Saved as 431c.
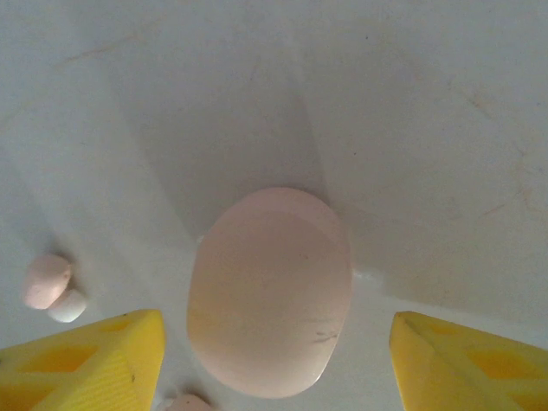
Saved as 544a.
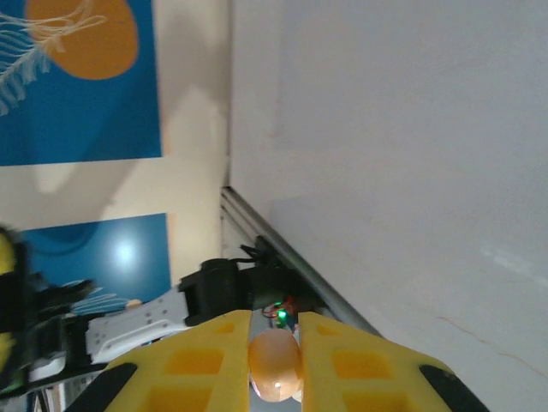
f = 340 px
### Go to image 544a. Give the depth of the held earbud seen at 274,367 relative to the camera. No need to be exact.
8 centimeters

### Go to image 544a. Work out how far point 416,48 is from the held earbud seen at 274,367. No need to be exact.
27 centimeters

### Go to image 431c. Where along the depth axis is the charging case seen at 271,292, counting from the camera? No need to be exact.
8 centimeters

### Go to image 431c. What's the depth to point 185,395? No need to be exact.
14 centimeters

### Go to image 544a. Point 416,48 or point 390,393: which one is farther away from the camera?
point 416,48

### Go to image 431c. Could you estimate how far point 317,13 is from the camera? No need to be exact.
8 centimeters

